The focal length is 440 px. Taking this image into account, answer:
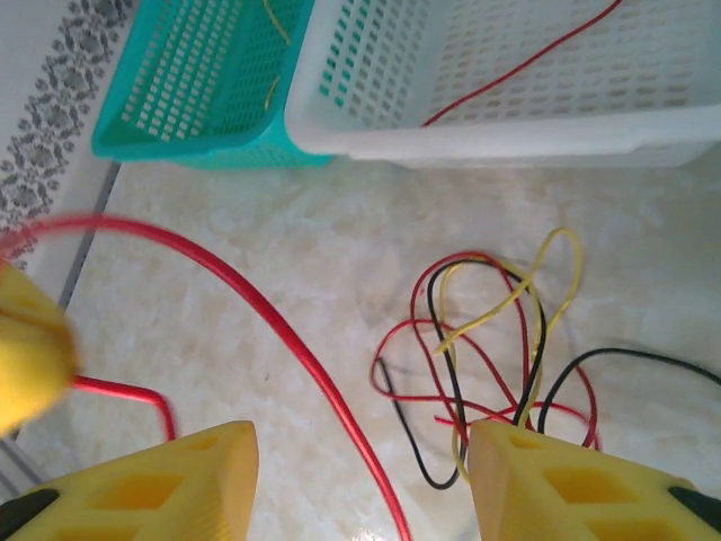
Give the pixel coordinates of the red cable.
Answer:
[282,327]

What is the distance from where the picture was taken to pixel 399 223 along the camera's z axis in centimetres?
34.6

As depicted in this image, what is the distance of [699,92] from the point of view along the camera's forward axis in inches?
9.93

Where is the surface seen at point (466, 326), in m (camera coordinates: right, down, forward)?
(0.070, 0.034, 0.293)

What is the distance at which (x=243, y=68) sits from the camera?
510 millimetres

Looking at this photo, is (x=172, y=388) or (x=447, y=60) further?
(x=172, y=388)

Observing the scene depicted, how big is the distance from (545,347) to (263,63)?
1.385 ft

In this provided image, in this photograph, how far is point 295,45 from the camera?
0.984 feet

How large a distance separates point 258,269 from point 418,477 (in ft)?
0.75

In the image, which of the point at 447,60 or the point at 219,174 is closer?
the point at 447,60

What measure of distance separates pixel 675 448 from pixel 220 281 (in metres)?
0.38

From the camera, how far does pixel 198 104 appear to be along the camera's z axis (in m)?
0.50

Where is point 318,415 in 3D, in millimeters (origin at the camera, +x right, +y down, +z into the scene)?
(-32, 107, 338)

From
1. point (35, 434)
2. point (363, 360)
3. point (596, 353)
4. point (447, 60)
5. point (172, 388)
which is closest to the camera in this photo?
point (596, 353)

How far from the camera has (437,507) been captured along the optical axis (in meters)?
0.28

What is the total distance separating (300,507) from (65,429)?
1.157ft

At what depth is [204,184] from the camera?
49.7cm

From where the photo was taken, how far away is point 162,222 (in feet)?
1.71
